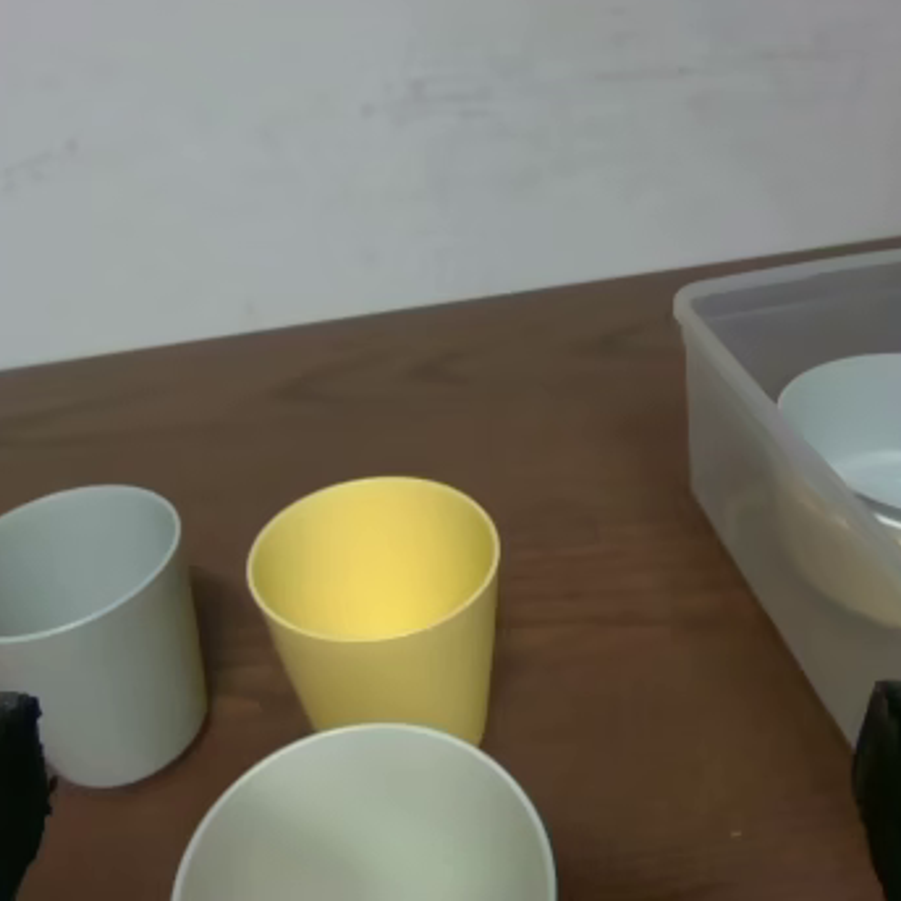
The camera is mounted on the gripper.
> Seen from the camera, in which direction would pushing the yellow cup at (370, 564) sideways never bring it nearer to the pale round plastic cup at (22, 574): left or right?
Right.
> Which way would a fan aimed from the pale round plastic cup at (22, 574) at the yellow cup at (370, 564) push the air, left or right as seen by the camera?
Right.
